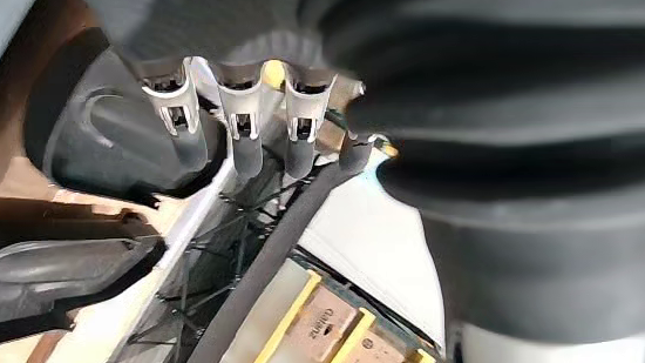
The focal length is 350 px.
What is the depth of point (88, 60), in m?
0.265
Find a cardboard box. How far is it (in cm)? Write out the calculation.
Location: (326, 315)
Edges: (300, 310), (340, 338)
Size in the image = sqrt((340 - 300)**2 + (338 - 310)**2) = 49 px
Actual size ~ 27.2 cm
Depth = focal length * actual size / size in the image = 350 * 27.2 / 49 = 194.3 cm
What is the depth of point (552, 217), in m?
0.047
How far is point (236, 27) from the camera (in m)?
0.064
